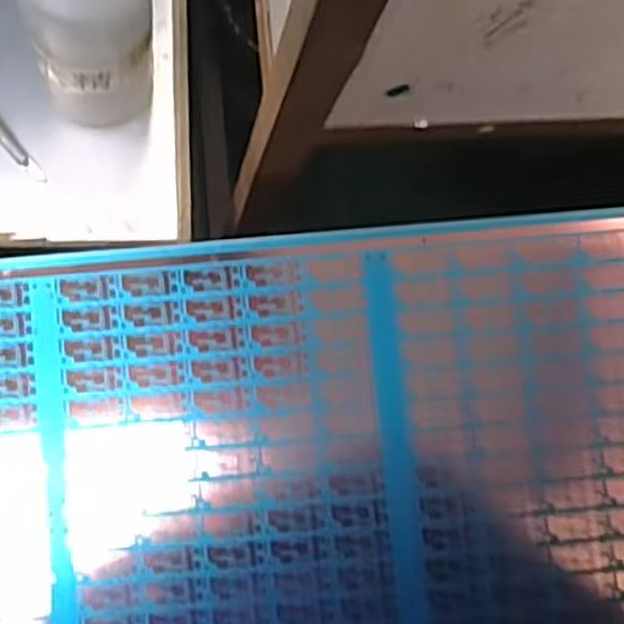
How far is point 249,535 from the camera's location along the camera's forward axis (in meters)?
0.403

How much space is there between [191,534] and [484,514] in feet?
0.451

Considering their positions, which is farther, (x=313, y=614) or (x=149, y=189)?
(x=149, y=189)

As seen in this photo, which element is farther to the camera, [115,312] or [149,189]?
[149,189]

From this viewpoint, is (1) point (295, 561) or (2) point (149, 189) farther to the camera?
(2) point (149, 189)

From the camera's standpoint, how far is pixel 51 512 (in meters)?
0.385

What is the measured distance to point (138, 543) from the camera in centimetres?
39.3

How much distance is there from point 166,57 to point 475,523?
1.064 feet

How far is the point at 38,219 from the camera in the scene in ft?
1.573

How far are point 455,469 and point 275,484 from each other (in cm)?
8.5

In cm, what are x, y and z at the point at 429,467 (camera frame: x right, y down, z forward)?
(5.1, 6.9, 41.5)

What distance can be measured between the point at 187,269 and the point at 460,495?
0.541 ft

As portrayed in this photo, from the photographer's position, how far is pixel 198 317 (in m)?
0.387

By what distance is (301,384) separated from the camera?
0.399 m

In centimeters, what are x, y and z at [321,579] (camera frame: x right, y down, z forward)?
(0.0, 12.0, 41.0)

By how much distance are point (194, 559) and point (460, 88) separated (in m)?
0.249

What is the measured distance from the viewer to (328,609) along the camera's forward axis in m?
0.412

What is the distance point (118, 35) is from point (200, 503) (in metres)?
0.239

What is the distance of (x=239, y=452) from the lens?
1.301 ft

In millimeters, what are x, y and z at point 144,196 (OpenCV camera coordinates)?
(-106, -73, 496)

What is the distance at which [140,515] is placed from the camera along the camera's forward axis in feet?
1.286
